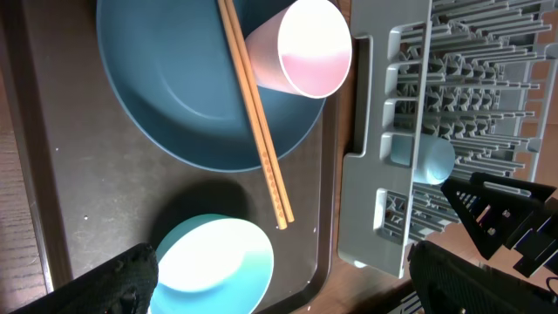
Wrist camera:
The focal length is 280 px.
Tell me how the hand must move, in its own frame, to be at the dark blue plate near column 167, row 62.
[a] right by 3.8 inches, then up by 1.5 inches, then forward by 7.2 inches
[b] left by 3.8 inches, then down by 1.5 inches, then forward by 7.2 inches
[c] right by 3.8 inches, then down by 1.5 inches, then forward by 7.2 inches
[d] left by 3.8 inches, then up by 1.5 inches, then forward by 7.2 inches
[d]
how should u move the fingers to reach the light blue cup near column 227, row 293 (side, height, depth)
[a] right by 2.2 inches, then down by 7.6 inches, then forward by 5.4 inches
[b] left by 2.2 inches, then up by 7.6 inches, then forward by 5.4 inches
[c] right by 2.2 inches, then up by 7.6 inches, then forward by 5.4 inches
[d] left by 2.2 inches, then down by 7.6 inches, then forward by 5.4 inches
[d]
How much further along its pointing direction must the tool tip go to reach the level of the pale pink cup near column 299, row 46?
[a] 7.9 inches
[b] 3.6 inches
[a]
